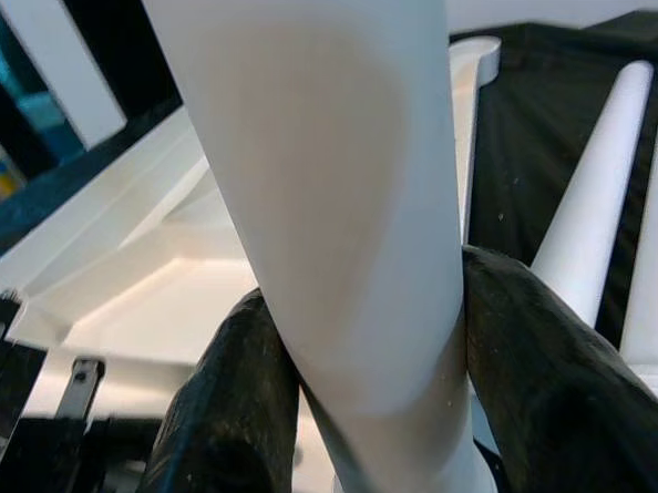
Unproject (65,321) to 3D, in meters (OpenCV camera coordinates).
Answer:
(-0.160, 0.046, 0.273)

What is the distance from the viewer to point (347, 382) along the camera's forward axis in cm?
7.1

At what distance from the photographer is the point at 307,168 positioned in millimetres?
55

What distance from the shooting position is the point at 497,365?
0.07 metres

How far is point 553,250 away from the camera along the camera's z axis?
0.770 feet

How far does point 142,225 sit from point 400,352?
0.30 meters

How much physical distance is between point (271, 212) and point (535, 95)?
462 mm

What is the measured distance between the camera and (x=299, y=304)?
0.07 metres

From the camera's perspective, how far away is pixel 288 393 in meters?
0.07

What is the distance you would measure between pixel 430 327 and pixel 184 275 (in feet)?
0.84

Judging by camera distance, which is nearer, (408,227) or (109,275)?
(408,227)

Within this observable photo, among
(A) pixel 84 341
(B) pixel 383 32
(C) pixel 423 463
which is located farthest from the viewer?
(A) pixel 84 341

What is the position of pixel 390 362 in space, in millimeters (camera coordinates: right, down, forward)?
(9, 18, 68)

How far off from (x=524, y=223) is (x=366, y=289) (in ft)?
0.85

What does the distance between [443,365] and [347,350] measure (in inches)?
0.71

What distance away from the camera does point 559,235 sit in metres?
0.24

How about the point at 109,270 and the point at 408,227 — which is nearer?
the point at 408,227

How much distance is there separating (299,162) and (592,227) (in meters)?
0.24

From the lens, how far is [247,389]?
62 millimetres

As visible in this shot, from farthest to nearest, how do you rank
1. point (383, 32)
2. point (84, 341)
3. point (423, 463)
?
1. point (84, 341)
2. point (423, 463)
3. point (383, 32)

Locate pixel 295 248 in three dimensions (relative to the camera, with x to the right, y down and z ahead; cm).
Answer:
(-0.5, 0.0, 6.0)

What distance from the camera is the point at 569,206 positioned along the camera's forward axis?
0.860 feet

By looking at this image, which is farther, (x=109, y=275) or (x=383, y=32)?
(x=109, y=275)
